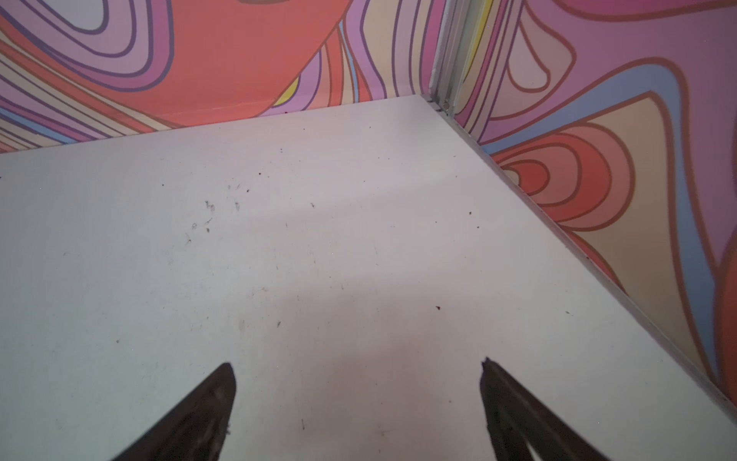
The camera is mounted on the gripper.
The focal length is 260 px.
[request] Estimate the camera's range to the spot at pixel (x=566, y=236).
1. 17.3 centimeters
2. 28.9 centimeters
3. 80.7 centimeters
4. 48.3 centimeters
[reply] 2
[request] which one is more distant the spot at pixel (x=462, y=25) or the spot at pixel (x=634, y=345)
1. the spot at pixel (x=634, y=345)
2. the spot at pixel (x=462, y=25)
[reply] 2
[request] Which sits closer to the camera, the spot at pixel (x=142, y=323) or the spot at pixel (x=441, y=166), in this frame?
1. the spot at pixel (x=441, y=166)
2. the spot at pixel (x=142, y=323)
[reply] 2
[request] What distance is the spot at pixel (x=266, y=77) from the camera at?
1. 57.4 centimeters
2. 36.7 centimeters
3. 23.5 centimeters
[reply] 2
